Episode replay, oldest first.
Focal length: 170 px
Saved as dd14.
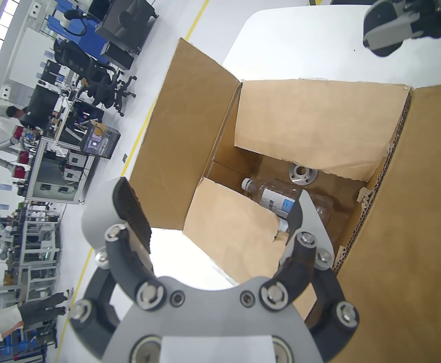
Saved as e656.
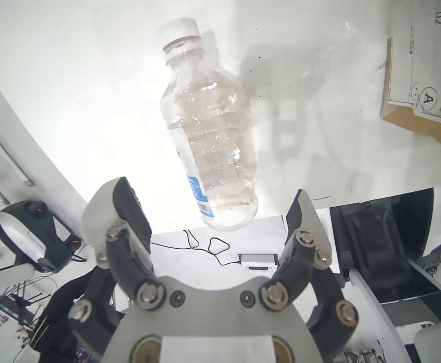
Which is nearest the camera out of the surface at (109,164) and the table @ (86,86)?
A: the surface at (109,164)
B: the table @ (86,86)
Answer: B
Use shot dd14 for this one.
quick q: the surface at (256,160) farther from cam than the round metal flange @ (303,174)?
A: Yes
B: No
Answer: A
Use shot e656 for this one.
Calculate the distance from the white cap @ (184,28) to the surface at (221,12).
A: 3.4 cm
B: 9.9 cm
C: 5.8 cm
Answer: A
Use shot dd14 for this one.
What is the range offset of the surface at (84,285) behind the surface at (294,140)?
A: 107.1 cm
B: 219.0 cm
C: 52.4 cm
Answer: B
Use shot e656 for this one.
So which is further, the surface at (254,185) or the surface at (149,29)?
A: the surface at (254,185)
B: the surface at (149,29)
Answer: A
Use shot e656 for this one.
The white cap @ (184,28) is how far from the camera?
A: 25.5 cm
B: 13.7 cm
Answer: B
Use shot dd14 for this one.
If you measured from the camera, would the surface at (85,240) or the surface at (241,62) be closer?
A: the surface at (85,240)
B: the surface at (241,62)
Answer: B
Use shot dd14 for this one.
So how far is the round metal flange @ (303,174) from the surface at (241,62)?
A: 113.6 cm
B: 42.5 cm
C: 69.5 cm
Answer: B
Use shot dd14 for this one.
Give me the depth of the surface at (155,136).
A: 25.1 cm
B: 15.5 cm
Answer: A
